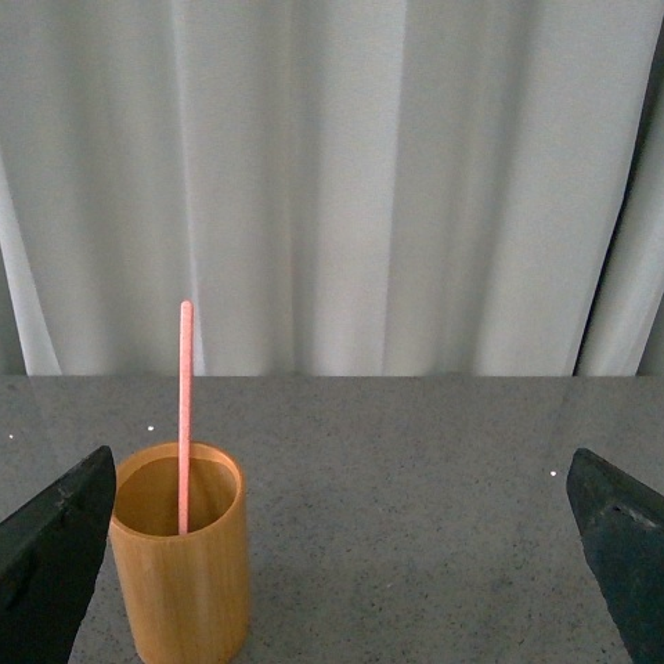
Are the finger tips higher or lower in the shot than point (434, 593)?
higher
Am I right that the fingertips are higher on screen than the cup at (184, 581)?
yes
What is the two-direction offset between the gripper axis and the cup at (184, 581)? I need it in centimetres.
6.4 cm left, 19.8 cm down
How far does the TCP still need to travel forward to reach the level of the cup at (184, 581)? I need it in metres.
0.119 m
